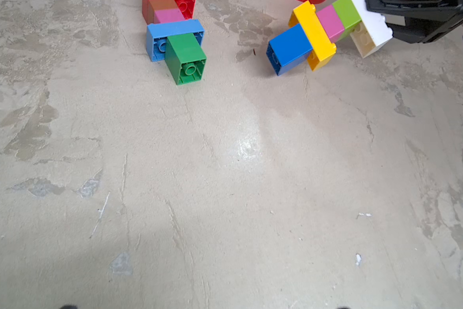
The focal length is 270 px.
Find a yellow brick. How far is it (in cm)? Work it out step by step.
Position in the image: (304, 14)
Endpoints: (296, 7), (326, 63)
Apparent size = sqrt((326 - 296)^2 + (63 - 7)^2) = 64 px
Actual size ≈ 6.9 cm
Depth = focal length * actual size / apparent size = 270 * 6.9 / 64 = 29.1 cm
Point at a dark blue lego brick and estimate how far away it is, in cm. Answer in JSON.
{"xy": [288, 50], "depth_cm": 30.1}
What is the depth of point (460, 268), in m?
0.283
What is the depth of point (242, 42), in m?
0.357
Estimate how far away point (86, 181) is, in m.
0.233
